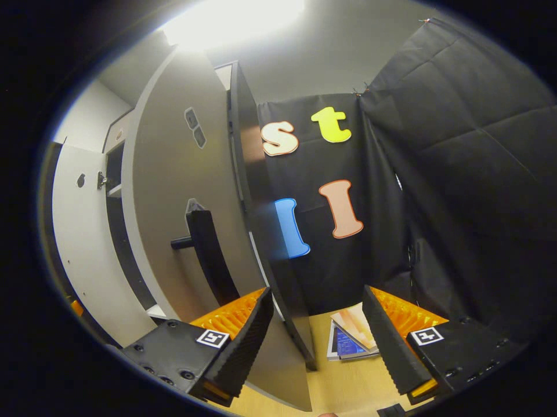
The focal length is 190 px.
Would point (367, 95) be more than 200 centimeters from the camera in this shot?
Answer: no
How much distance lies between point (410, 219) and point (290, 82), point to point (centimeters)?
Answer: Looks like 131 centimeters.
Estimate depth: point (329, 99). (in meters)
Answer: It's roughly 1.01 meters from the lens.
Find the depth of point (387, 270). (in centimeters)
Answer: Roughly 84 centimeters from the viewpoint.
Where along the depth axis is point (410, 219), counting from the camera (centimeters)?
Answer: The depth is 80 centimeters.
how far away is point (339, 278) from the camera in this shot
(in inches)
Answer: 34 inches.
